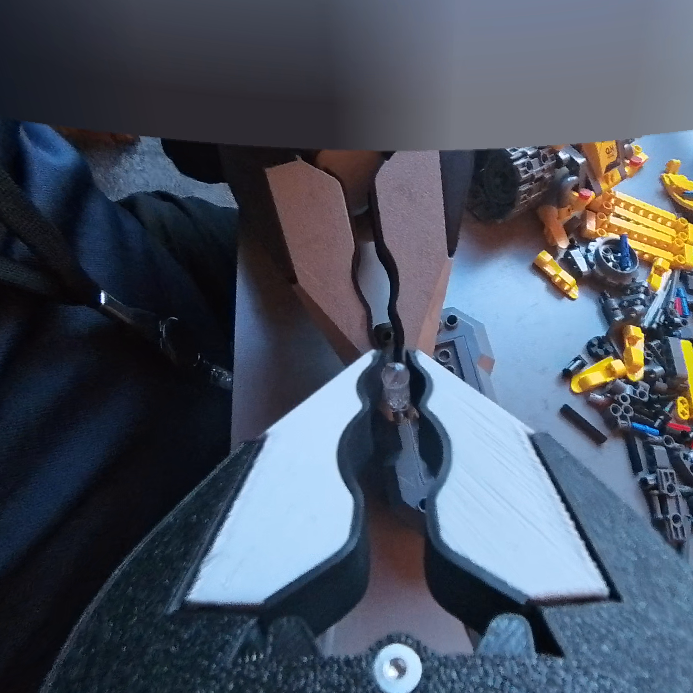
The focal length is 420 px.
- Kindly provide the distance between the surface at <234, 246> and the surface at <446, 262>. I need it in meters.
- about 0.273 meters
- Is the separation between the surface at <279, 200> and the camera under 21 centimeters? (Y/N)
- Y
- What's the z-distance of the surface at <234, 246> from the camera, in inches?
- about 15.5 inches
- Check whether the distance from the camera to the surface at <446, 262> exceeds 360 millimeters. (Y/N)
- N
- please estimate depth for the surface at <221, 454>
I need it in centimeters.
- about 24.7 centimeters
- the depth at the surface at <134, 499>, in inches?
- about 7.9 inches
